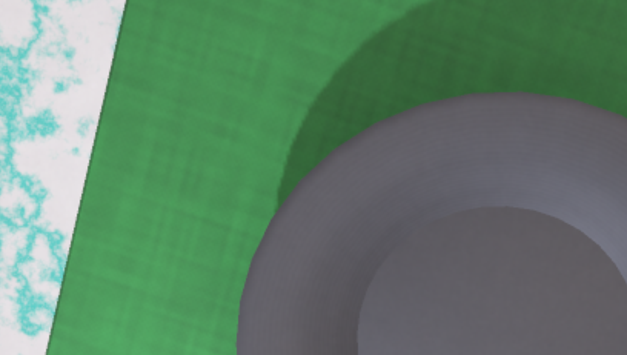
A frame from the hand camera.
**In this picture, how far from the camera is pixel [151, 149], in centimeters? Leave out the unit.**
21.4

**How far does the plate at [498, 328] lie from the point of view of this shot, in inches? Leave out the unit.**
7.7

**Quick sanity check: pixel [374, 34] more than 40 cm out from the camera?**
No.

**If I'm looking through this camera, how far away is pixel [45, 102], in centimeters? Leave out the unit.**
127.2

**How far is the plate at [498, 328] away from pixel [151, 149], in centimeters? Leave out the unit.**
12.6

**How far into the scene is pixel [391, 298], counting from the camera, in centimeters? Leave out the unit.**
20.1

